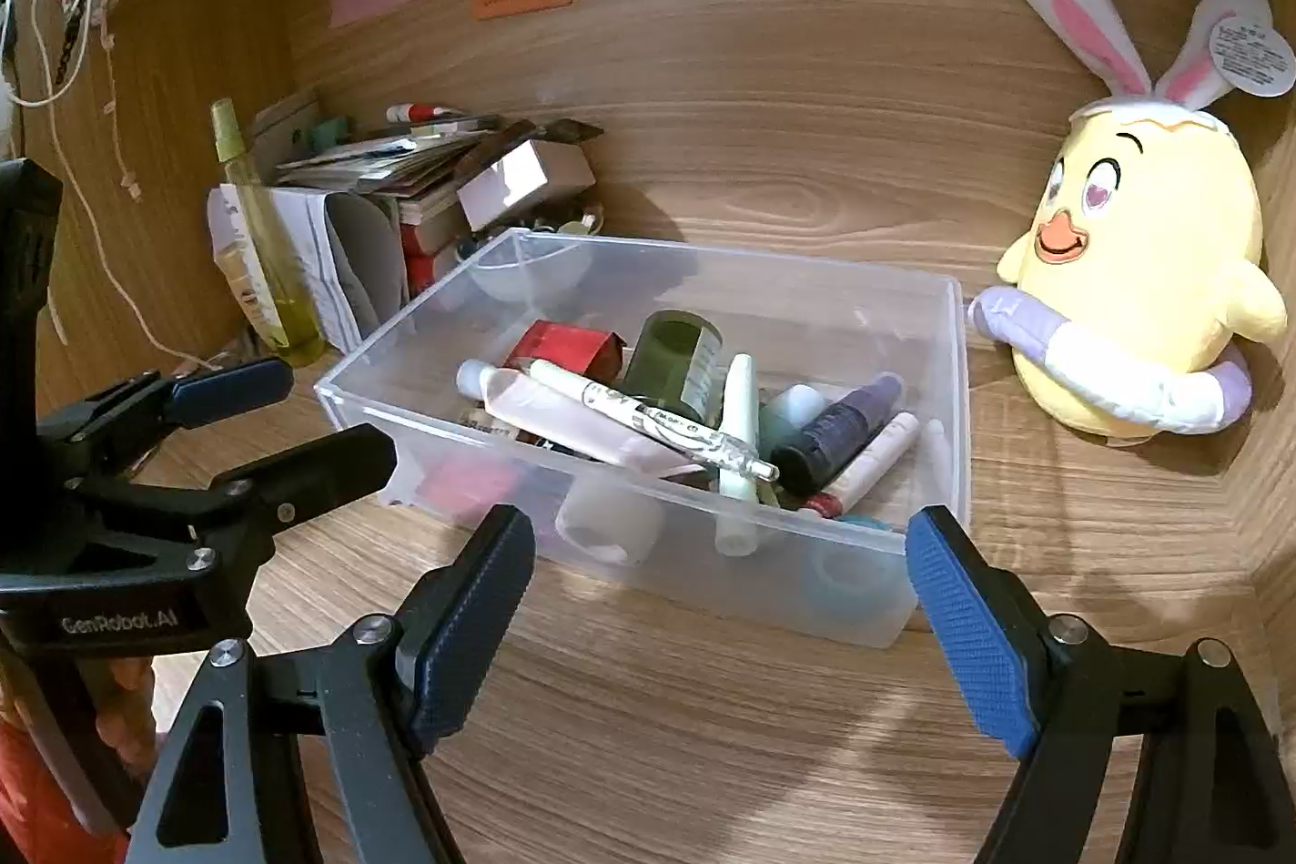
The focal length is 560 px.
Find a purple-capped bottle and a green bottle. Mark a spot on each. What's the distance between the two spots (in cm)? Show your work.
Purple-capped bottle: pixel (815, 453), depth ≈ 23.2 cm
Green bottle: pixel (673, 362), depth ≈ 26.2 cm
Offset in the image plane ≈ 7.3 cm
Depth offset = 26.2 - 23.2 = 3.0 cm
Total distance = √(offset in the image plane² + depth offset²) = √(7.3² + 3.0²) = 7.9 cm
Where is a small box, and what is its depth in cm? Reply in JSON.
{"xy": [536, 174], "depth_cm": 33.6}
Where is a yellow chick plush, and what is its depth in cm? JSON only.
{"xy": [1138, 251], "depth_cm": 18.7}
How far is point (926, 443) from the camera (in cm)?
25.4
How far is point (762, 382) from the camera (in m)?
0.314
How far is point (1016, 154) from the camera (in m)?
0.306
